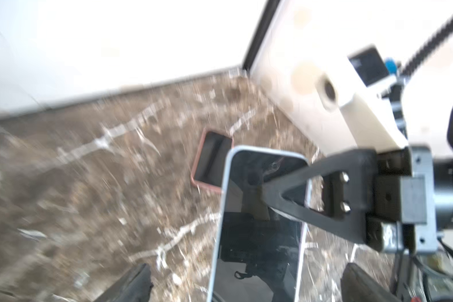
Guess how far the phone located at (260, 240) is from the lens. Report lengths in cm. No need to be exact.
16 cm
Gripper aimed at the phone located at (260, 240), within 2 cm? Yes or no?
no
